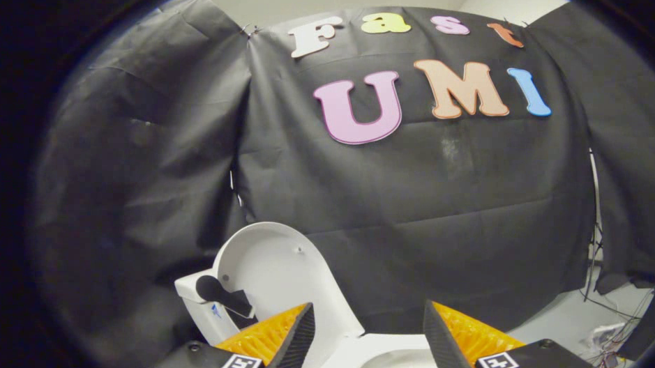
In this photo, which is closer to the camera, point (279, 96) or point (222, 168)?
point (222, 168)

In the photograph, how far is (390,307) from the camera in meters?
0.664

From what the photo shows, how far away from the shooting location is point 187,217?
548 millimetres

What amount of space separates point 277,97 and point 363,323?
107.8cm

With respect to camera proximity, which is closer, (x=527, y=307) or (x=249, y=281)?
(x=249, y=281)

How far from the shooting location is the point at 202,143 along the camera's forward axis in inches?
26.77

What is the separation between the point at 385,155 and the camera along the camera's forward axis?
2.399 feet

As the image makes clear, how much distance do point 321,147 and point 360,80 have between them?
1.081 ft

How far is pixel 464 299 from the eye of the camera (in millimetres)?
594

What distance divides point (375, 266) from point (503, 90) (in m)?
0.931

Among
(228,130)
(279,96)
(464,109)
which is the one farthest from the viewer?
(279,96)

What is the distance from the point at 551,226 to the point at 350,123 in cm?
88.3

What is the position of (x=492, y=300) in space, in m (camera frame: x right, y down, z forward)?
(0.589, 0.476, 0.563)

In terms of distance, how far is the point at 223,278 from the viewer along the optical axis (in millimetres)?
306

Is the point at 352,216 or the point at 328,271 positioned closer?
the point at 328,271

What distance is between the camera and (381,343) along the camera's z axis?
14.85 inches

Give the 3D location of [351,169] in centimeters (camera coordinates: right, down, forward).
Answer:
(8.0, -5.8, 76.1)

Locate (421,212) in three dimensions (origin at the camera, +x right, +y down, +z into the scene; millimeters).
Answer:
(297, 98, 675)

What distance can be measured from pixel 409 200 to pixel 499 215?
32.3 centimetres

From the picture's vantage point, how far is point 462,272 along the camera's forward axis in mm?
610

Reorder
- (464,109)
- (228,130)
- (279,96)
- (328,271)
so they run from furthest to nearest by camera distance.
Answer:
(279,96), (228,130), (464,109), (328,271)

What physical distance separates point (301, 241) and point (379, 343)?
1.078ft

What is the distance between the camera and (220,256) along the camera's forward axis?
321 mm
